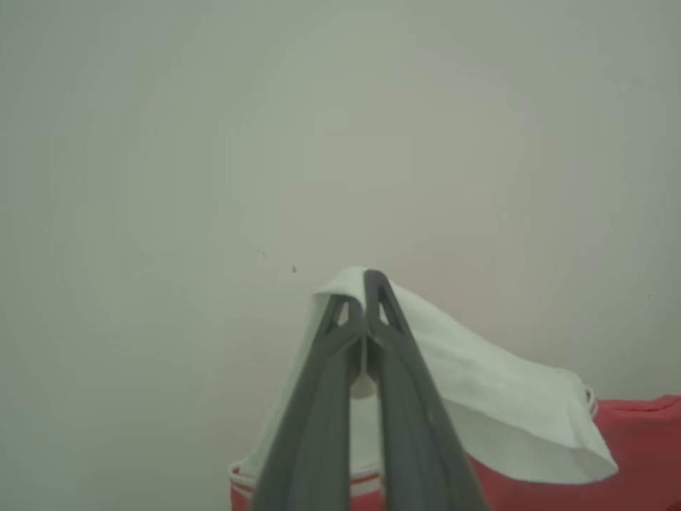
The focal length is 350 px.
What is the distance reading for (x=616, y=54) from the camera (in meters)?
0.341

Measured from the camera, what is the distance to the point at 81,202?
0.870ft

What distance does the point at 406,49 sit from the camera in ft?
1.024

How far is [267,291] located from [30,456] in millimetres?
248

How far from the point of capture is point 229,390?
331 millimetres

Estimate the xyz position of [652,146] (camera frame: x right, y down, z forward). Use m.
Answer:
(0.345, -0.121, 0.366)

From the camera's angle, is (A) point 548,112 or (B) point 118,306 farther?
(A) point 548,112

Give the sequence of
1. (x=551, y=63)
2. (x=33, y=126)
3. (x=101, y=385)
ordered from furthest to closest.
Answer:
1. (x=551, y=63)
2. (x=101, y=385)
3. (x=33, y=126)

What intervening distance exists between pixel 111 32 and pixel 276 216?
181mm

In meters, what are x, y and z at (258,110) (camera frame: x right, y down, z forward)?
(-0.069, -0.123, 0.297)

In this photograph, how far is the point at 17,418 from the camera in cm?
27.3

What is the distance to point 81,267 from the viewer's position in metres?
0.272

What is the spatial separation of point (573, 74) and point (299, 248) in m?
0.323

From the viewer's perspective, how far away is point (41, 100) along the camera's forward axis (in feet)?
0.810

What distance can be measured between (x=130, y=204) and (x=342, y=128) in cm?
18.9

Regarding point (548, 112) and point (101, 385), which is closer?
point (101, 385)

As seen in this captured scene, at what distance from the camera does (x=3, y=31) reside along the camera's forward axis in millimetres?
233

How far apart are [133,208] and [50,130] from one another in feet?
0.250

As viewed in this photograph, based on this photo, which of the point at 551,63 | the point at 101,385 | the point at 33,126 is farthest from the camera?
the point at 551,63

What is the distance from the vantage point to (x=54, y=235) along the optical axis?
263mm

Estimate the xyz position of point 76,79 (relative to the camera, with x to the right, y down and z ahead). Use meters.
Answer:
(-0.193, -0.129, 0.252)

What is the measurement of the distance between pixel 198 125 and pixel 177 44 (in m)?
0.061

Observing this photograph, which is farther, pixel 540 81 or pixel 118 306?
pixel 540 81
